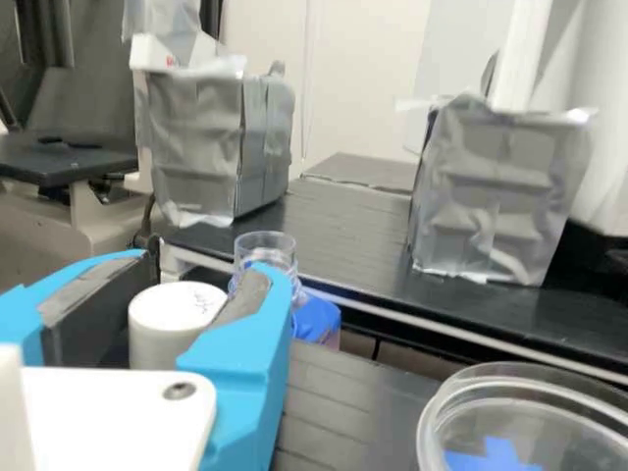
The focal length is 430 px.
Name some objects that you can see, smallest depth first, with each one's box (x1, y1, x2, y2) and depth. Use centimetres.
- clear round plastic container: [416, 363, 628, 471], 16.4 cm
- blue object: [292, 295, 341, 343], 24.5 cm
- gray tape-covered box: [408, 94, 591, 286], 27.9 cm
- gray tape-covered box: [131, 33, 294, 226], 33.9 cm

